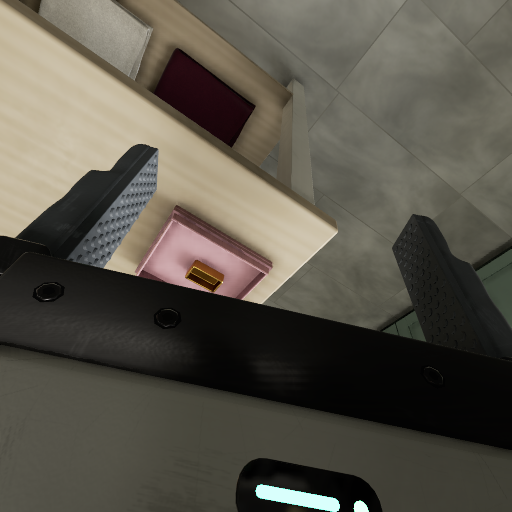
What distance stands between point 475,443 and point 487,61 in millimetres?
1311

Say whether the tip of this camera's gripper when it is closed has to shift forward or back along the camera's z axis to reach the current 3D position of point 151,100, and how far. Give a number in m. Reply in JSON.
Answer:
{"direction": "forward", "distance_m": 0.216}

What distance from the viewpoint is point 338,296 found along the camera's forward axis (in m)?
1.66

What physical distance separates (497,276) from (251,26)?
1.24 meters

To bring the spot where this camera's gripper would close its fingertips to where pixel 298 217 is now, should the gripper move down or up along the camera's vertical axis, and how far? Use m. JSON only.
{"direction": "up", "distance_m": 0.025}

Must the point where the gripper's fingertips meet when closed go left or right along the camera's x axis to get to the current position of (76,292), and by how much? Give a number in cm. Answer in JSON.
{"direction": "left", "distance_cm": 4.4}

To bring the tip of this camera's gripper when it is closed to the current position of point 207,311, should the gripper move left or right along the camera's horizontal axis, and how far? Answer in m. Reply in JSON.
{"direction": "left", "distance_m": 0.021}

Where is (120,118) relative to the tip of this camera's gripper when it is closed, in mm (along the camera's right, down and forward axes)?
(-161, -127, 223)

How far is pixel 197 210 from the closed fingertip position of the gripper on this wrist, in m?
0.30

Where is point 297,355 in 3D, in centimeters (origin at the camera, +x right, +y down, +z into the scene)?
(0.7, 1.8, 6.1)

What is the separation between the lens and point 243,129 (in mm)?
985

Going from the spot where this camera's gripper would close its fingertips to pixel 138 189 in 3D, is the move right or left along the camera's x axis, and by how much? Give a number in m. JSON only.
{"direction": "left", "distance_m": 0.055}

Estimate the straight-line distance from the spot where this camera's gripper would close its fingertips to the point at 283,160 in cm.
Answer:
49.6

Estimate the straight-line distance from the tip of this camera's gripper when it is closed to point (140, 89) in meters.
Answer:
0.30

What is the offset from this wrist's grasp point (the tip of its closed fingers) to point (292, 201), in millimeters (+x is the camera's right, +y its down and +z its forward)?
(33, -43, 269)

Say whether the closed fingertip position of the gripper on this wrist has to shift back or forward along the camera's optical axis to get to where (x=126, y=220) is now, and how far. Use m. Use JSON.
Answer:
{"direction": "back", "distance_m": 0.030}

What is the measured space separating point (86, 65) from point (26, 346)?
38.3 cm

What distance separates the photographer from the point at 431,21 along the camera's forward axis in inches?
38.07

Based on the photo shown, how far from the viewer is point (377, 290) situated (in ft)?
5.30

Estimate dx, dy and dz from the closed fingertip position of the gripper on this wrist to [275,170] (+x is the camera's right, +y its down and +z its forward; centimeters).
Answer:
(6.2, -29.9, 113.7)
